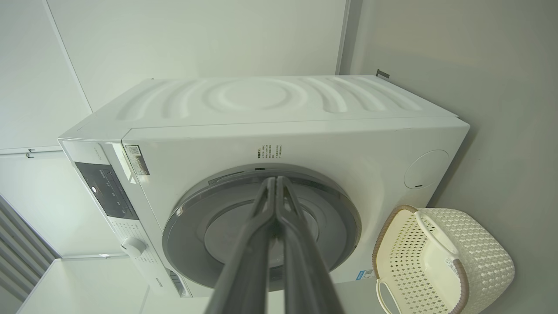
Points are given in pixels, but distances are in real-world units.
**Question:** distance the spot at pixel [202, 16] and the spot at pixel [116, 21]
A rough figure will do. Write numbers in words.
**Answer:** Twenty-seven centimetres

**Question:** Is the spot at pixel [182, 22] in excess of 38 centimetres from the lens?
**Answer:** Yes

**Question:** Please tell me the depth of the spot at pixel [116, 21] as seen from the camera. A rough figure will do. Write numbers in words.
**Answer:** Sixty-four centimetres

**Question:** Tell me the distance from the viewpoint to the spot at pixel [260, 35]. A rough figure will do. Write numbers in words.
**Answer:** Seventy-one centimetres

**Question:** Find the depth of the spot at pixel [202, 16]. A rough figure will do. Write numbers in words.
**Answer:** Sixty-six centimetres

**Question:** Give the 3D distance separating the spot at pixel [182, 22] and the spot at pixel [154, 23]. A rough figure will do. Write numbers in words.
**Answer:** Nine centimetres

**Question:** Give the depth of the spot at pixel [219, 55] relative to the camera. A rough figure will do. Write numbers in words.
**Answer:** Seventy-three centimetres

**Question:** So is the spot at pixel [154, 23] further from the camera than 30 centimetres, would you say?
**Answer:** Yes

